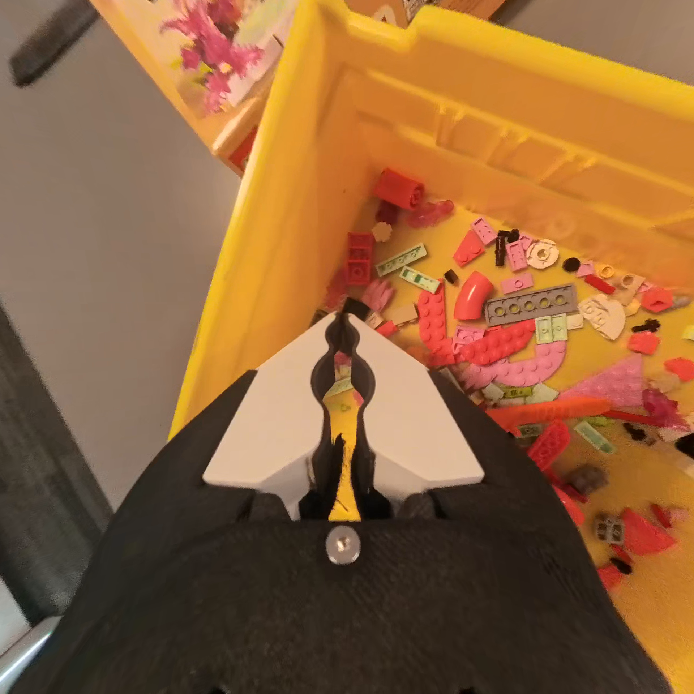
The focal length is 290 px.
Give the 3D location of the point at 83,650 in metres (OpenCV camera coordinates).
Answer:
(-0.037, 0.042, 0.041)

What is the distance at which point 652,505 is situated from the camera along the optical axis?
0.180 meters

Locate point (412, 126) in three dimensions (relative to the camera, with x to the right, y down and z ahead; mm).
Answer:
(28, -93, 122)

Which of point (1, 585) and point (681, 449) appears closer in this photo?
point (681, 449)

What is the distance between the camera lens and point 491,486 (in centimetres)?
6.4

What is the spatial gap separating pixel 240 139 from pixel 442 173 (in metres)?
0.099

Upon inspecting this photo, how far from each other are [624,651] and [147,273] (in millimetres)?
296

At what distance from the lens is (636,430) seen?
0.566 feet

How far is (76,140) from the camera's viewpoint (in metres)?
0.226

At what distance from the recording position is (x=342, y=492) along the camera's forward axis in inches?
8.80

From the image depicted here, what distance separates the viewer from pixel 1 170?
0.811 feet

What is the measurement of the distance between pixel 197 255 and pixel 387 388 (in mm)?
200

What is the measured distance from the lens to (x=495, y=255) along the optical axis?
174 millimetres

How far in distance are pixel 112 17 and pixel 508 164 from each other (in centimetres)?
19.3

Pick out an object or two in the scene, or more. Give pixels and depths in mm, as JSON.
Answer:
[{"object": "yellow bin", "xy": [262, 225], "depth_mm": 112}]

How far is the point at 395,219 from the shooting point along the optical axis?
182mm

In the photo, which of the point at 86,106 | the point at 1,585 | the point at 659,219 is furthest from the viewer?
the point at 1,585

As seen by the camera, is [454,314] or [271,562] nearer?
[271,562]
